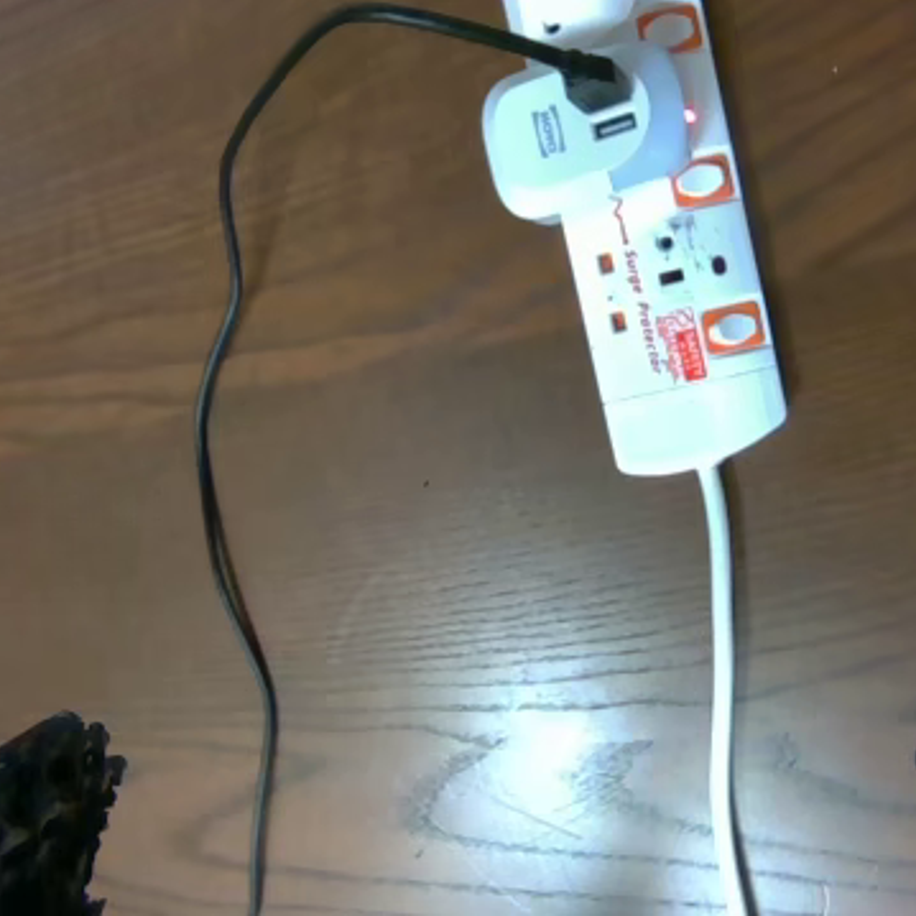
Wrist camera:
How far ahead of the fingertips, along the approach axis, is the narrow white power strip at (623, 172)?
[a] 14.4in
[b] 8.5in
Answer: [b]
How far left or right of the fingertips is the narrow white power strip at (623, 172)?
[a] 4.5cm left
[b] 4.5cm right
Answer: [b]
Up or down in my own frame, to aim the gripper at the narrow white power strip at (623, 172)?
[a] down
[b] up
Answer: [b]
